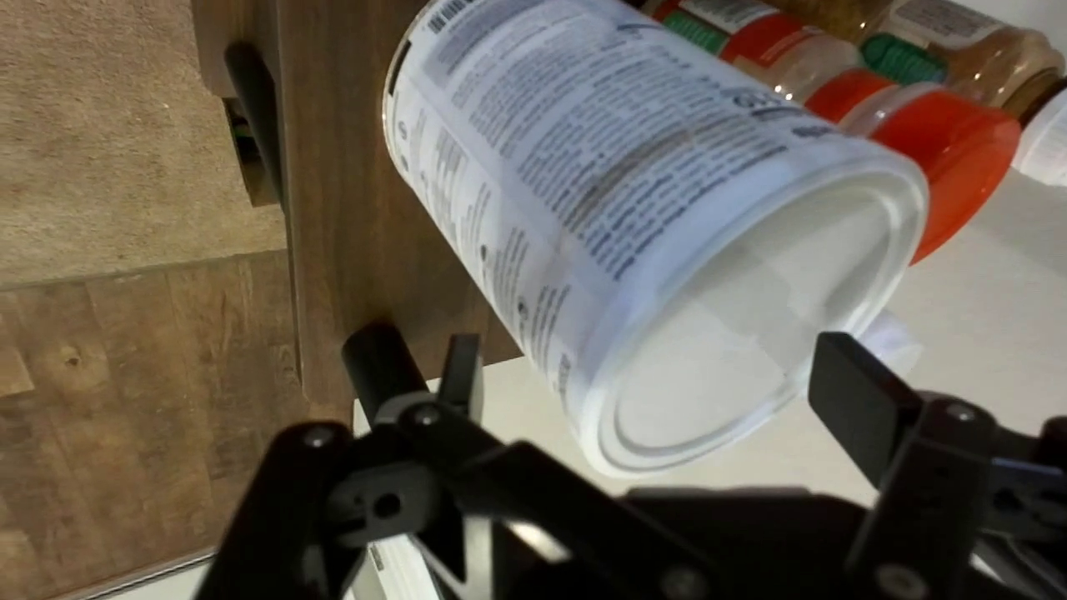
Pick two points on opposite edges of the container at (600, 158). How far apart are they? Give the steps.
Actual size ≈ 9.0 cm
Edge pixels: (538, 368), (708, 53)
Size in pixels = sqrt((708 - 538)^2 + (368 - 53)^2) = 358 px
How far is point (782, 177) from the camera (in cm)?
11.7
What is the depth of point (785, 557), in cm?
8.5
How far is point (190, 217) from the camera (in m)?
1.403
